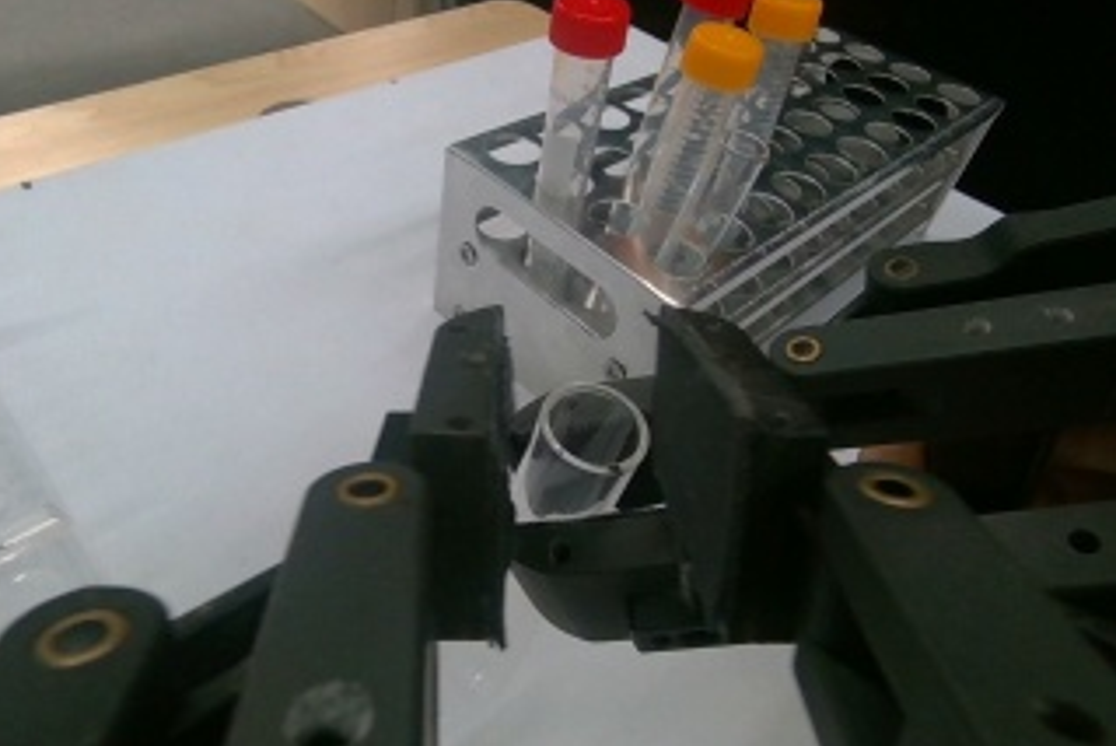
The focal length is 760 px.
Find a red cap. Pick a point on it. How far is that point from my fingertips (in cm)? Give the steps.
Where the fingertips would meet: at (567, 411), depth ≈ 11.4 cm
Red cap: at (589, 15), depth ≈ 19.7 cm
Forward = object depth − fingertip depth = 19.7 − 11.4 = 8.3 cm
Right of the fingertips ≈ 1.3 cm
Down from the fingertips ≈ -9.7 cm
Total distance = √(forward² + right² + down²) = √(8.3² + 1.3² + (-9.7)²) = 12.8 cm
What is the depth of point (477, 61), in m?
0.467
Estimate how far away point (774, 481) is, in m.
0.074
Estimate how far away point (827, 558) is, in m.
0.068
